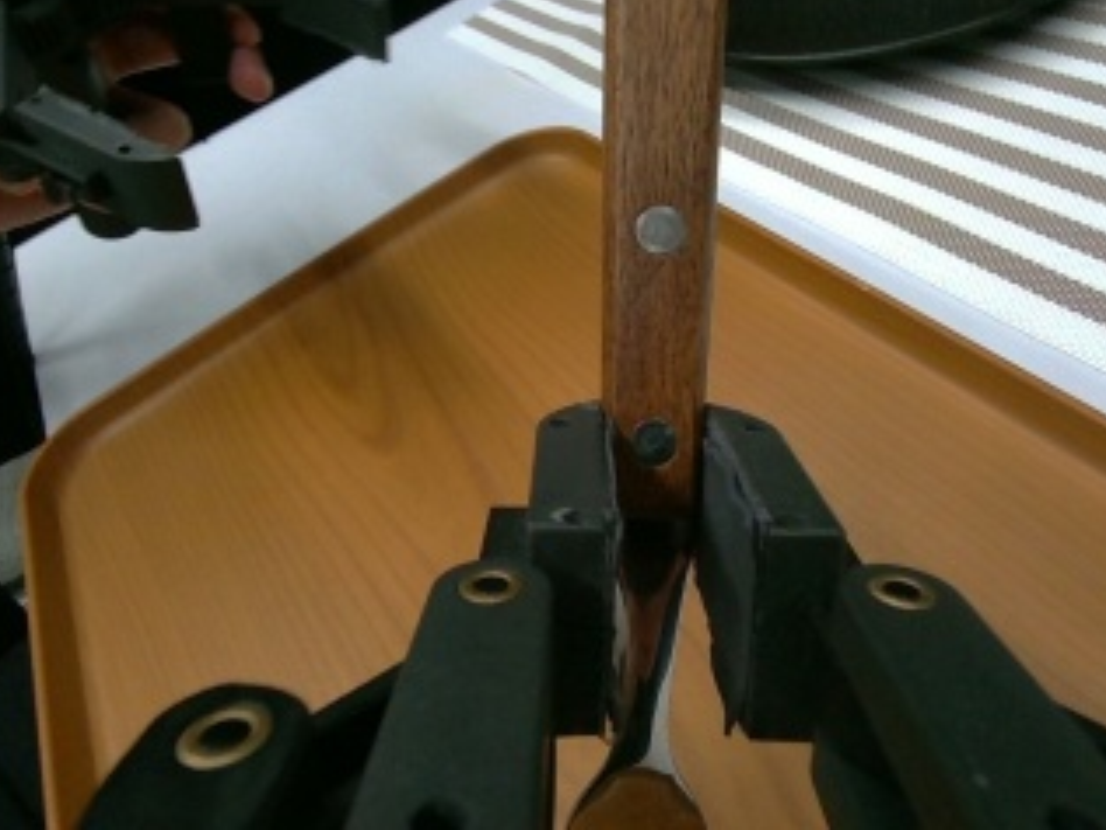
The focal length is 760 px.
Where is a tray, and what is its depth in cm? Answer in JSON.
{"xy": [260, 495], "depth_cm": 26.2}
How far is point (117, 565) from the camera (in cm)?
26.2
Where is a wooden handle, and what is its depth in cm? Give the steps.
Location: (642, 166)
Edges: (603, 252), (711, 254)
Span in the image = √((711 − 603)² + (254 − 252)²) = 108 px
Real span ≈ 1.2 cm
Distance = focal length × real span ÷ span in the image = 760 × 1.2 ÷ 108 = 8.4 cm
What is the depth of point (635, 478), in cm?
9.0
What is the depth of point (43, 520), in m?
0.282
